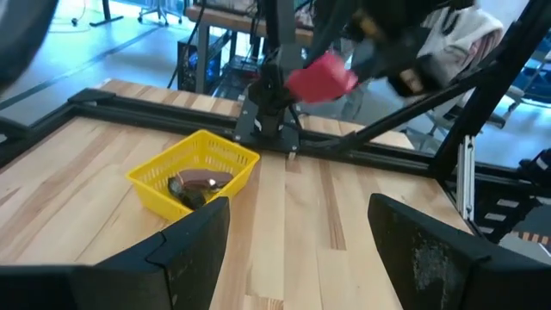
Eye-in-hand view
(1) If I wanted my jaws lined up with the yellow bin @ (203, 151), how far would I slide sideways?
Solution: left by 0.133 meters
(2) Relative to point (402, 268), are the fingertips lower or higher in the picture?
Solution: higher
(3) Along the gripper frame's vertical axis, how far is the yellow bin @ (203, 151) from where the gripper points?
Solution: down by 0.093 meters
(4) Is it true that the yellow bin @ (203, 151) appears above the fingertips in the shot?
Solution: yes
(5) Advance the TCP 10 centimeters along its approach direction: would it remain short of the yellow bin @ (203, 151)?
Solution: yes
